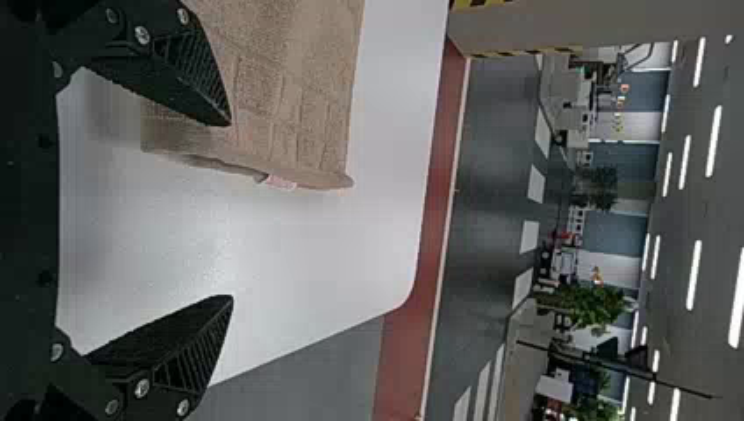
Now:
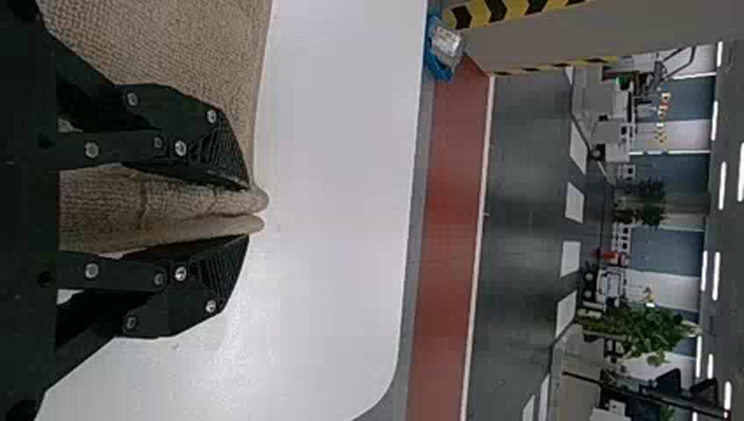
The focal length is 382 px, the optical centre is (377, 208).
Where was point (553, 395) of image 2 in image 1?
[507, 361]
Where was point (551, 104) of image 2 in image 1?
[521, 89]
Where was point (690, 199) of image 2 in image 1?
[639, 186]
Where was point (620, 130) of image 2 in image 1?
[581, 118]
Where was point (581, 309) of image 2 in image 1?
[536, 285]
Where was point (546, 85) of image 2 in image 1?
[517, 69]
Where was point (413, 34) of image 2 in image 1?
[439, 28]
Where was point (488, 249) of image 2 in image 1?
[457, 224]
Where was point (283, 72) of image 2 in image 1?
[366, 55]
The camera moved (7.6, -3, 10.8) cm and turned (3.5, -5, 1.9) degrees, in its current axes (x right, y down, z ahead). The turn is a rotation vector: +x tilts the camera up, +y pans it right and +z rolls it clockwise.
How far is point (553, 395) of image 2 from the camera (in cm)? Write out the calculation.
Match in image 1: (507, 361)
Lens distortion: small
Corrected for the turn = (507, 361) rotated by (-3.5, 5, -1.9) degrees = (555, 390)
Shift in y = 390 - 395 = -5 px, too small to triangulate
Depth: about 554.7 cm
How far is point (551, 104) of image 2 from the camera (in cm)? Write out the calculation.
Match in image 1: (521, 89)
Lens distortion: small
Corrected for the turn = (521, 89) rotated by (-3.5, 5, -1.9) degrees = (554, 105)
Shift in x = 554 - 551 = 3 px, too small to triangulate
Depth: about 469.6 cm
